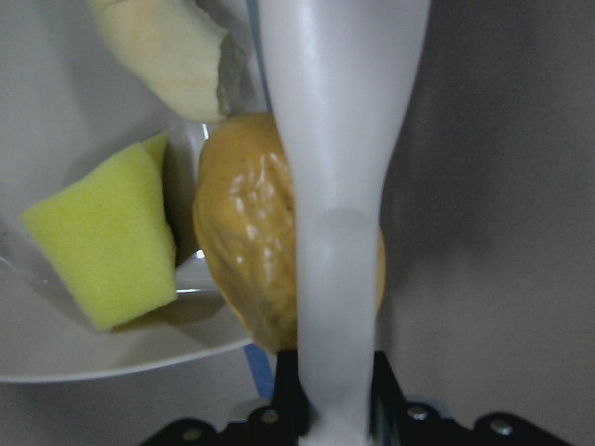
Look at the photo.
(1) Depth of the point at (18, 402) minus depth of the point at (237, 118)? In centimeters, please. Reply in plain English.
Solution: The point at (18, 402) is 8.7 centimeters farther back.
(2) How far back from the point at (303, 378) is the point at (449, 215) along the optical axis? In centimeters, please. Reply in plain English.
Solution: 5.4 centimeters farther.
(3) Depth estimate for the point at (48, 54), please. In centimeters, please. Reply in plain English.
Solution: Roughly 16.9 centimeters from the viewpoint.
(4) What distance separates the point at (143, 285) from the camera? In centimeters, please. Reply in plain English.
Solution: About 15.9 centimeters from the camera.
